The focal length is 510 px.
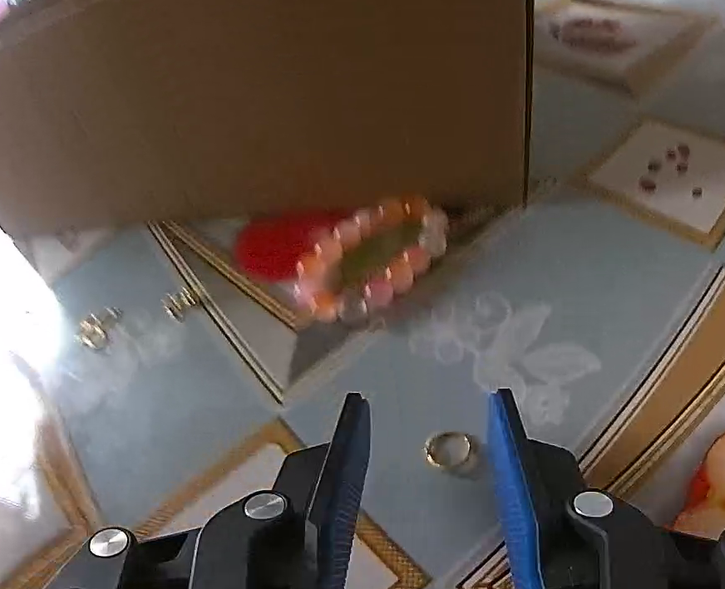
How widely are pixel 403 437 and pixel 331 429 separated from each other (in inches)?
0.85

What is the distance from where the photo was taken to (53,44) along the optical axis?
14.7 cm

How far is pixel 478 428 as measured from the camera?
136mm

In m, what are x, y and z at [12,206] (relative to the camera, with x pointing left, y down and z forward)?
(0.199, -0.047, 0.234)

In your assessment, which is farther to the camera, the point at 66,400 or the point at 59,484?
the point at 66,400

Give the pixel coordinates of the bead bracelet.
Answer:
(370, 259)

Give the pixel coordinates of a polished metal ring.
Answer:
(449, 450)

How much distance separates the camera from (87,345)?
0.19m

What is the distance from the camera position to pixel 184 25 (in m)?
0.14

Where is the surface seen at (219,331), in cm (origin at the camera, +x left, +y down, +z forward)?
(5.2, 1.3, 17.9)

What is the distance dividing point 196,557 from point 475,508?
0.08 meters

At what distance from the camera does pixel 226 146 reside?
0.18 meters

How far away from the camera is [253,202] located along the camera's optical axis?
206 millimetres

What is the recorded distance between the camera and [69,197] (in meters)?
0.22

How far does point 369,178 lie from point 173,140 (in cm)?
7.8

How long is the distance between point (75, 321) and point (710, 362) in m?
0.24

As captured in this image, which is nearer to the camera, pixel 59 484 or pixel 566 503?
pixel 566 503

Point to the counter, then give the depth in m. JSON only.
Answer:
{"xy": [648, 272], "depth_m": 0.151}

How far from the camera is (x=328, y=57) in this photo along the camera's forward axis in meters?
0.14

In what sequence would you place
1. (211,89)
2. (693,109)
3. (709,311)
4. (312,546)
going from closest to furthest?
(312,546) < (709,311) < (211,89) < (693,109)
